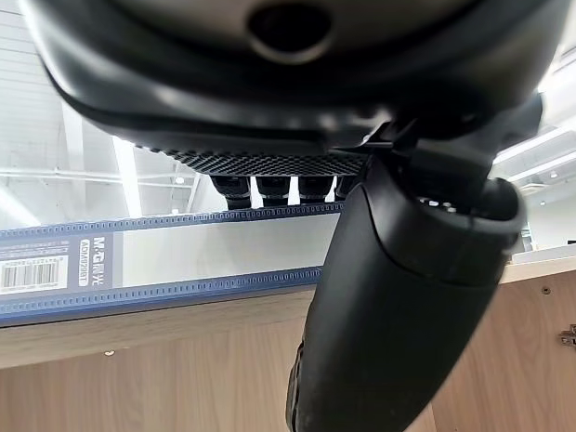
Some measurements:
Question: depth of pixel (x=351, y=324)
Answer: around 60mm

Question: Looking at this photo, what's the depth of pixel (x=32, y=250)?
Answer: around 106mm

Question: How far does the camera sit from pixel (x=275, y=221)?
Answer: around 119mm

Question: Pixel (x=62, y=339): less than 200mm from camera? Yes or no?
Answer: yes

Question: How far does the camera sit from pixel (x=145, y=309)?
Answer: around 103mm

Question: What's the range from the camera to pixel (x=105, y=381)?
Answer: around 345mm

